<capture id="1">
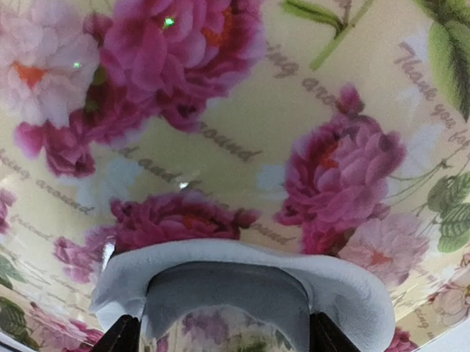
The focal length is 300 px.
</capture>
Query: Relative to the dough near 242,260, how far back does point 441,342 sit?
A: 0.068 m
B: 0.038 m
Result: A
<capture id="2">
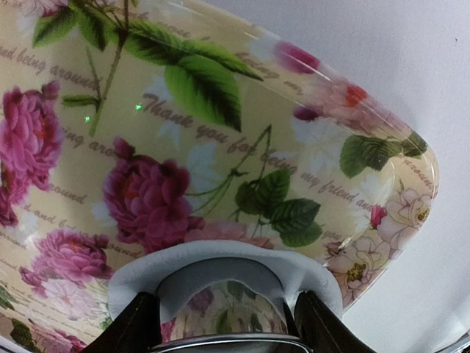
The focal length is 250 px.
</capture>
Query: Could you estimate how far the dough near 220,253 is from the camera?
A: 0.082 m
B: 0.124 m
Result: A
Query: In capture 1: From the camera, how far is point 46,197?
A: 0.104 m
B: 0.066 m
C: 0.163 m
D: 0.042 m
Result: B
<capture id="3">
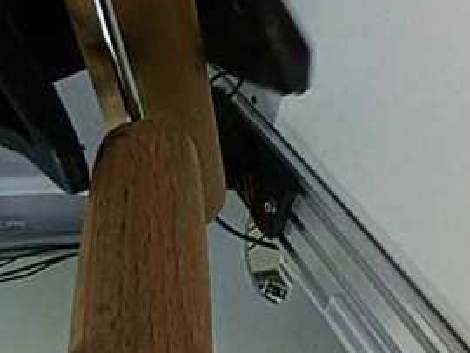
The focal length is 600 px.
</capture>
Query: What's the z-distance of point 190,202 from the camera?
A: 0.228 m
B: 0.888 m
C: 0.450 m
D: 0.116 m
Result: D
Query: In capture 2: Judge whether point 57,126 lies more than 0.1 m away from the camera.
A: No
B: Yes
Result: A
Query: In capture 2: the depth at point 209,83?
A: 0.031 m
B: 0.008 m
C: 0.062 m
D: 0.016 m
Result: C
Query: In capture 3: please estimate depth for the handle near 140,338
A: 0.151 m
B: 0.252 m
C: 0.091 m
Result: C
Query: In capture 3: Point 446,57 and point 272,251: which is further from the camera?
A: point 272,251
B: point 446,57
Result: A
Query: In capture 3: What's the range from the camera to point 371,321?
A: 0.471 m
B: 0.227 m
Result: A
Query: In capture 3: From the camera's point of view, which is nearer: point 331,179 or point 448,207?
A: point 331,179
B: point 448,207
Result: B
